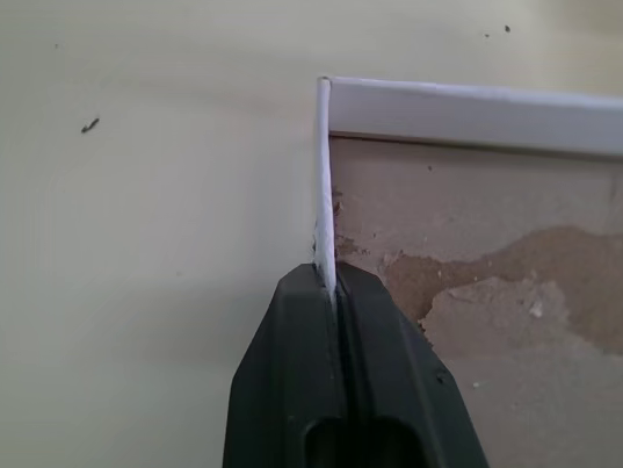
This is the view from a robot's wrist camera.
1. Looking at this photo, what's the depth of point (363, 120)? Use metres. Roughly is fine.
Its depth is about 0.11 m.
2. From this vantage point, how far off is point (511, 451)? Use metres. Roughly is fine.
Roughly 0.10 m from the viewpoint.
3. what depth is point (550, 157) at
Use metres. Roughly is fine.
Close to 0.13 m.
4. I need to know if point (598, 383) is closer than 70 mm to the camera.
nope
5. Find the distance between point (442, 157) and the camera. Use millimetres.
Maybe 123 mm.
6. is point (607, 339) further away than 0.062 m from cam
yep
